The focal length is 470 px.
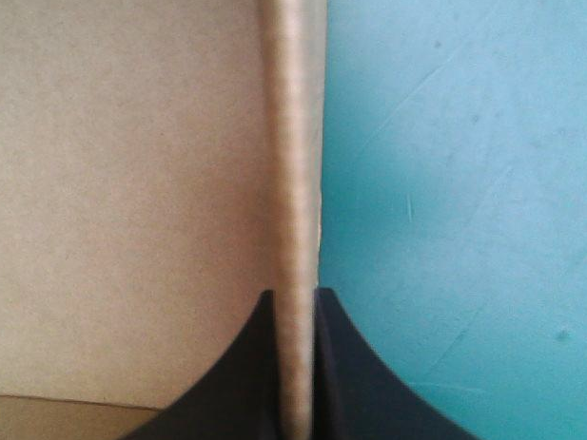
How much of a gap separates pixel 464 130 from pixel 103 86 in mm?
120

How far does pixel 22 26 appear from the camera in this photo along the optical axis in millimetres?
151

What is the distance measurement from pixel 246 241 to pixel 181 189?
29mm

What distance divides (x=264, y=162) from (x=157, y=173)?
38 millimetres

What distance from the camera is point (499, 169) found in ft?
0.516

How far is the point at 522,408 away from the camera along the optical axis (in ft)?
0.602

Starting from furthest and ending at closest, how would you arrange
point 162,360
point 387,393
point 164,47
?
point 162,360
point 164,47
point 387,393

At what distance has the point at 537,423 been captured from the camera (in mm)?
185

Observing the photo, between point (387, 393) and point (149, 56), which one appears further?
point (149, 56)

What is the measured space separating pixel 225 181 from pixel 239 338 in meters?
0.076

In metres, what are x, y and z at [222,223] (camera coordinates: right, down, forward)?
(-0.025, 0.001, 0.164)

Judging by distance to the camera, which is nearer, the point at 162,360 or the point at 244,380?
the point at 244,380

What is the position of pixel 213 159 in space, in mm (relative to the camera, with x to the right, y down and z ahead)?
(-27, -21, 158)

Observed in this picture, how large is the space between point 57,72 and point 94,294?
0.080 metres

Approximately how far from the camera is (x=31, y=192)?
16.9 cm

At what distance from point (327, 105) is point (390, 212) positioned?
0.141ft

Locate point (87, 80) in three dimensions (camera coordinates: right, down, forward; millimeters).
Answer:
(-68, -46, 155)

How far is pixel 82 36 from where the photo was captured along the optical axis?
0.150 m

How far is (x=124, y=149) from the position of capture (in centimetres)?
16.0

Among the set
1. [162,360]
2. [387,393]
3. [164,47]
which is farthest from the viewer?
[162,360]

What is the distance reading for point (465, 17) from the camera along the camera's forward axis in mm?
144

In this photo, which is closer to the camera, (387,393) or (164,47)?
(387,393)

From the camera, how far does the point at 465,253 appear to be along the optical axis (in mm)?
167
